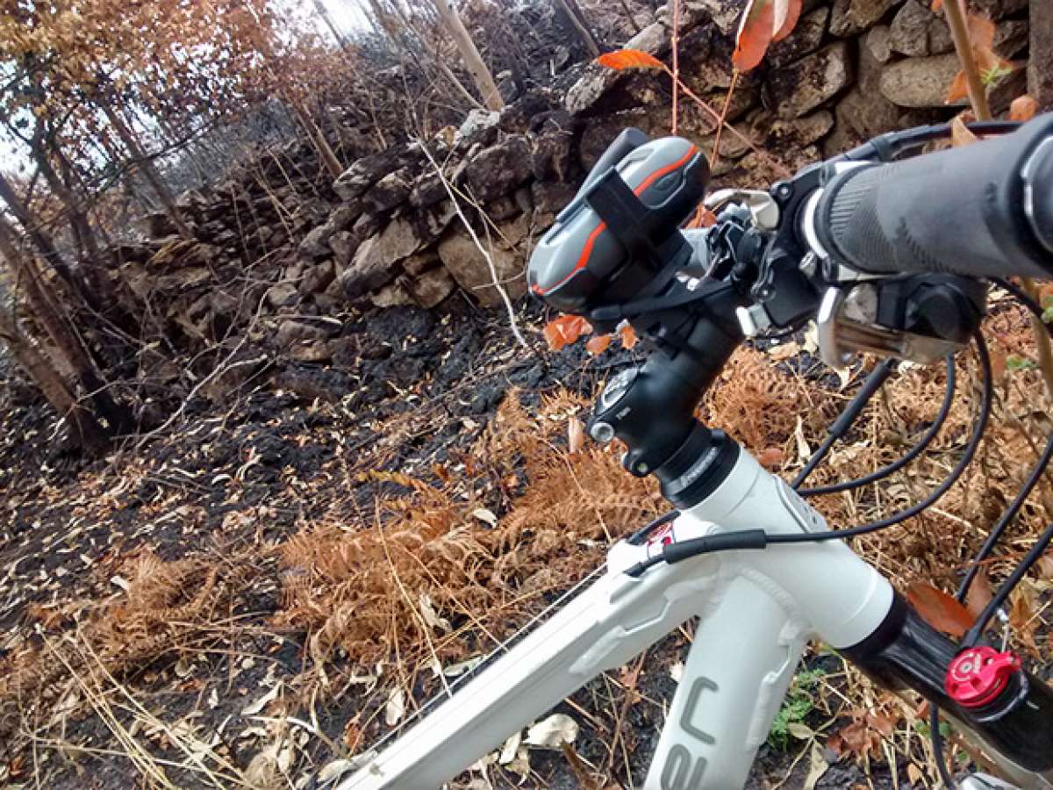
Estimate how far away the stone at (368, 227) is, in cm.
568.4
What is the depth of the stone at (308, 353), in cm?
562.1
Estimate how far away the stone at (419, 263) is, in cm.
535.5
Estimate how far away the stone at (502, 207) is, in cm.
499.2
